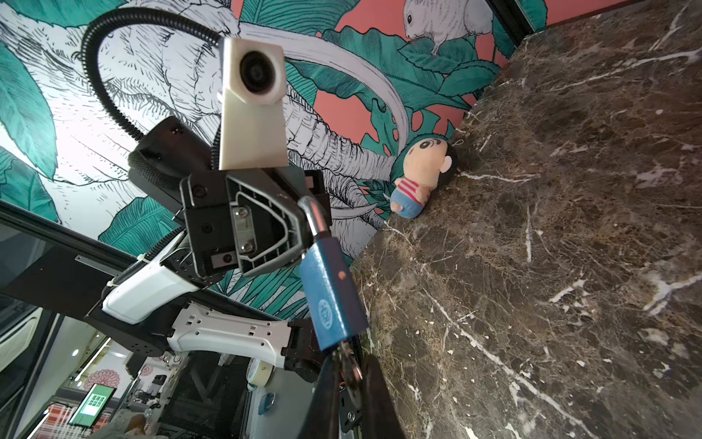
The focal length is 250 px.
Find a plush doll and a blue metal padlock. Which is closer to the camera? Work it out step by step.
Plush doll: pixel (430, 163), depth ≈ 50.2 cm
Blue metal padlock: pixel (340, 321), depth ≈ 8.4 cm
Compare the depths: 8.4 < 50.2
Closer to the camera: blue metal padlock
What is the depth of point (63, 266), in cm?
66.7
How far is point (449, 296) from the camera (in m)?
0.401
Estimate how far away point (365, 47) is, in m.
0.561
